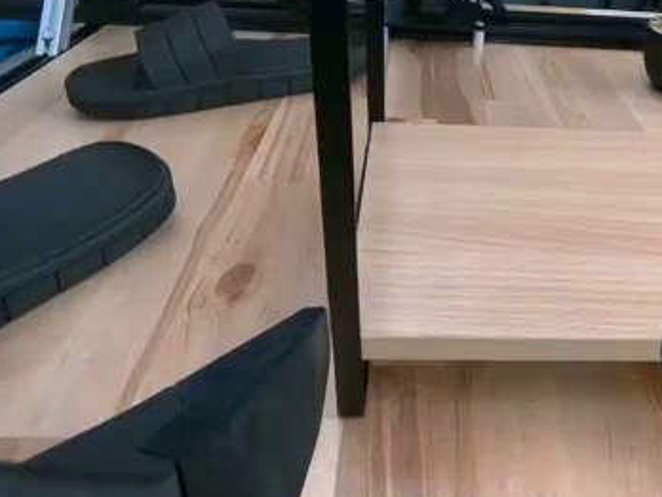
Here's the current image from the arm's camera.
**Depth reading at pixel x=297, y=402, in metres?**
0.090 m.

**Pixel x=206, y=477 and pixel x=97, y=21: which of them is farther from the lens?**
Pixel x=97, y=21.

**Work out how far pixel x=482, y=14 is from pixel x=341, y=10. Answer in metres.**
0.571 m.

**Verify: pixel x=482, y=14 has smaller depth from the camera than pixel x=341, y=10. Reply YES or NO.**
NO.

